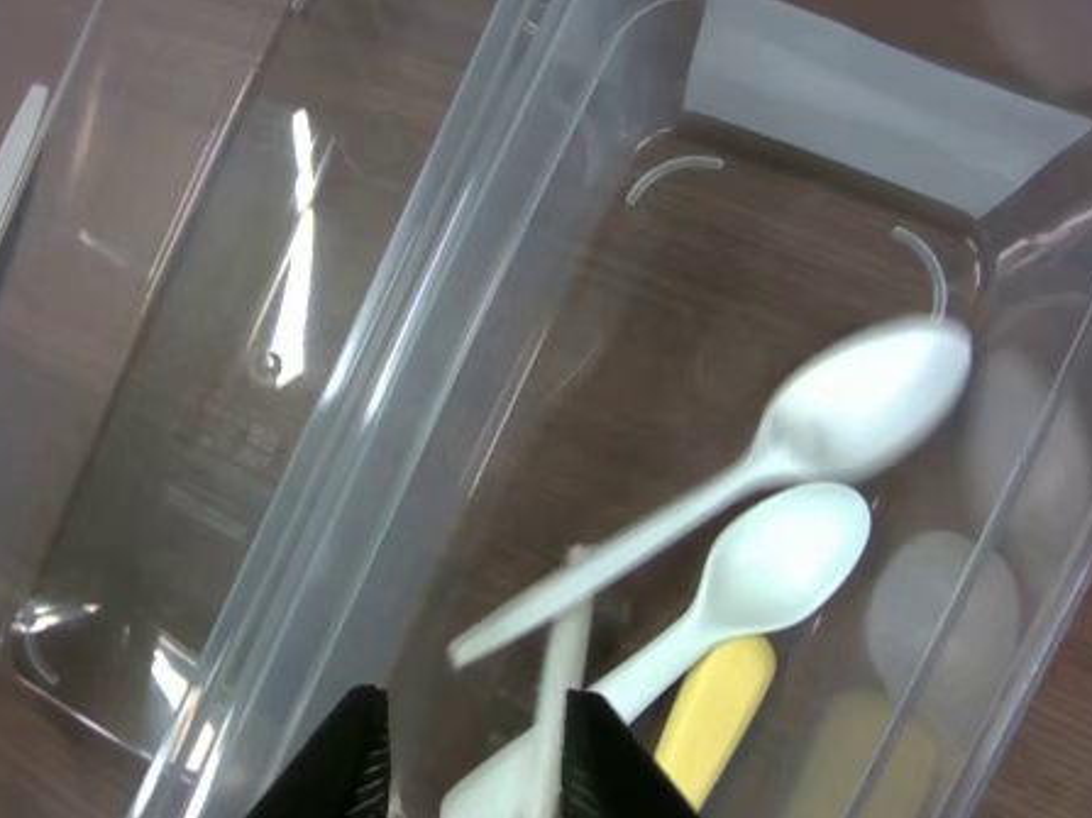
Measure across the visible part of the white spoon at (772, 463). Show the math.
Actual size ≈ 17.2 cm
Opposite edges: (485, 655), (967, 334)
Size in the image = √((967 - 485)² + (655 - 334)²) = 579 px
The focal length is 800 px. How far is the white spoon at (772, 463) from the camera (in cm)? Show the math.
Distance = focal length · actual size / size in the image = 800 · 17.2 / 579 = 23.8 cm
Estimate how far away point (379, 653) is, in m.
0.264
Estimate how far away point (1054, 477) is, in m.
0.159
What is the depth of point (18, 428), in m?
0.295
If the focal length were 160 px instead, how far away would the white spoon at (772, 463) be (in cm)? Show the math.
Distance = focal length · actual size / size in the image = 160 · 17.2 / 579 = 4.8 cm
